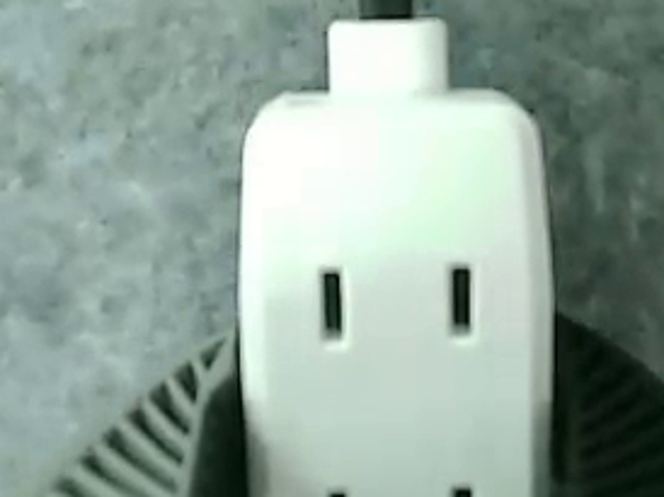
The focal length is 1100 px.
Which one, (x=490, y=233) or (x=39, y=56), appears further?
(x=39, y=56)

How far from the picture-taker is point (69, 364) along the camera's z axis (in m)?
0.140

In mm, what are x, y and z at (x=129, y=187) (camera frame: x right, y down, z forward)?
(-24, -7, 134)

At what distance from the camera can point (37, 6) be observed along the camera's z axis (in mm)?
129

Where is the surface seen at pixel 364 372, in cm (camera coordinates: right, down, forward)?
(0.3, 1.0, 9.5)

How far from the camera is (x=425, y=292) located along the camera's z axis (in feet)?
0.304

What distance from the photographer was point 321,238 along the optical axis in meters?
0.093

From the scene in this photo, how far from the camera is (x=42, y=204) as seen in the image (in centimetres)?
13.5

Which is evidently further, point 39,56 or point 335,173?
point 39,56

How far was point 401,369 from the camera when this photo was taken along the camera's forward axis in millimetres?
94

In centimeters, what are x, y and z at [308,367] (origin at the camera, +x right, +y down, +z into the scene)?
(-0.2, 1.0, 9.5)

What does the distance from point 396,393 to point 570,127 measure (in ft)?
0.171

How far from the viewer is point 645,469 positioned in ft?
0.294

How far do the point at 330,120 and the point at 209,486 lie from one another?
0.033m

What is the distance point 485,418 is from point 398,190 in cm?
2.1

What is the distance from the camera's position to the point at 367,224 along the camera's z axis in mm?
92

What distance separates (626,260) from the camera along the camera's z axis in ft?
0.447
